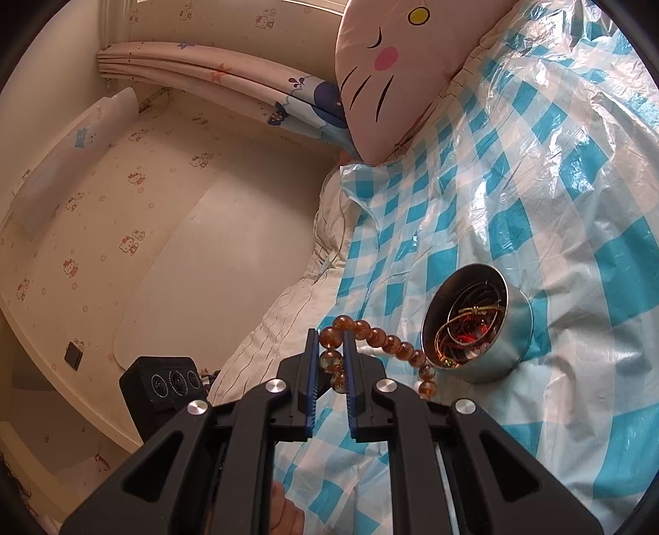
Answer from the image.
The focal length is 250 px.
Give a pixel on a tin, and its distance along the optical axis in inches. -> (494,350), 5.8 in
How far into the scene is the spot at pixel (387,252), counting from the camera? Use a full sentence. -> The distance from the camera to the spot at pixel (387,252) comes out to 21.6 in.
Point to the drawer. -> I'd need a view that shows the drawer, and this one doesn't.
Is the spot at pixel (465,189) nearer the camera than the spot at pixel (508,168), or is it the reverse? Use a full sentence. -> Of the spot at pixel (465,189) and the spot at pixel (508,168), the lower depth value goes to the spot at pixel (508,168).
